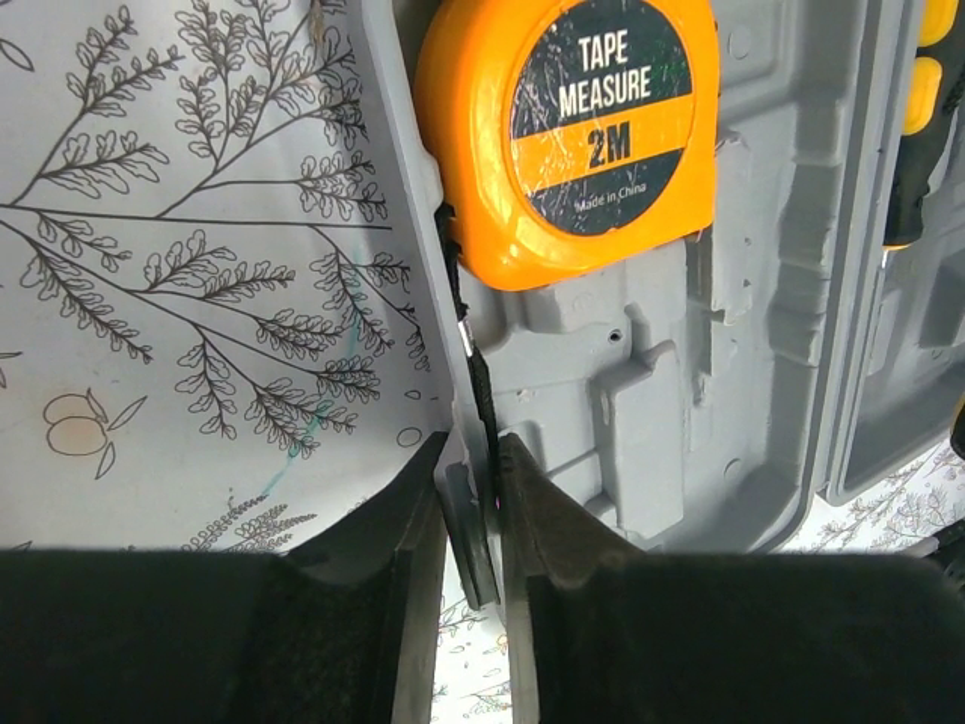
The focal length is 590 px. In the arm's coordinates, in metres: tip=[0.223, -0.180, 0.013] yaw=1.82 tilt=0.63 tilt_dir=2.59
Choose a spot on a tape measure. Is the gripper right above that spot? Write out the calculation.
Tape measure: at (567, 113)
Spot straight below the gripper: (461, 432)
Offset right in the image ≈ 0.006 m
Offset up in the image ≈ 0.078 m
Image right, in the arm's axes = (cos(yaw), sin(yaw)) = (cos(1.82), sin(1.82)) = (-0.247, 0.969)
Image up, in the arm's axes = (-sin(yaw), cos(yaw)) = (-0.969, -0.247)
Move = offset right × image right + offset up × image up = 0.006 × (-0.247, 0.969) + 0.078 × (-0.969, -0.247) = (-0.077, -0.013) m
Goal = tip + move = (0.223, -0.180) + (-0.077, -0.013) = (0.146, -0.193) m
Distance to move = √((-0.077)² + (-0.013)²) = 0.078 m
Lined up (within 0.02 m)? 0.078 ≥ 0.02, so no
